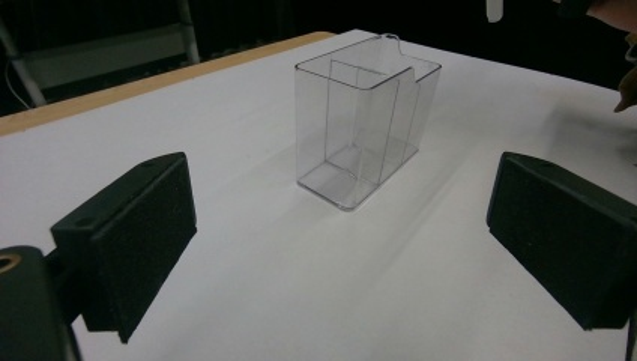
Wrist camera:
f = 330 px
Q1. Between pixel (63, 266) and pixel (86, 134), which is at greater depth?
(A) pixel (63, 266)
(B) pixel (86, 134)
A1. (B) pixel (86, 134)

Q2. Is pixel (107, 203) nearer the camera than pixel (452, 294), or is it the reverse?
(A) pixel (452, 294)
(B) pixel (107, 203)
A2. (B) pixel (107, 203)

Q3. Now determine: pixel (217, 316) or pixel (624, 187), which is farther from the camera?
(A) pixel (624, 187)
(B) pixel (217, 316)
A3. (A) pixel (624, 187)

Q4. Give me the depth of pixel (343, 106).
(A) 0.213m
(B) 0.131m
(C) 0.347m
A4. (A) 0.213m

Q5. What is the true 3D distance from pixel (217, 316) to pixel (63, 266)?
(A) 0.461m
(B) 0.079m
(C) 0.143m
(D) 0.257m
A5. (C) 0.143m

